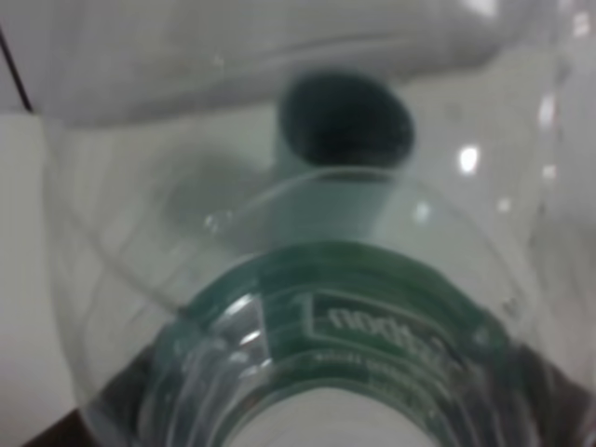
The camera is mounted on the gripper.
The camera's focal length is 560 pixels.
(1) Estimate, in the real 3D scene, the distance from the point at column 39, row 237 to the point at column 35, row 285. Tell me briefly.
Solution: Approximately 2.9 cm.
(2) Judge whether the point at column 30, row 172 lies more than 47 cm away from the camera.
Solution: nope
(3) What's the z-distance of the point at column 35, row 285 from the camera? Tell me briefly.
Solution: Around 29.3 cm.
(4) I'm trying to figure out how much farther back the point at column 41, row 151 is than the point at column 29, row 352. Any idea? Tell me briefly.
Solution: Estimated 6.7 cm.
(5) Which is farther out, the point at column 42, row 421 or the point at column 39, row 237? Tell me briefly.
Solution: The point at column 39, row 237 is the farther one.
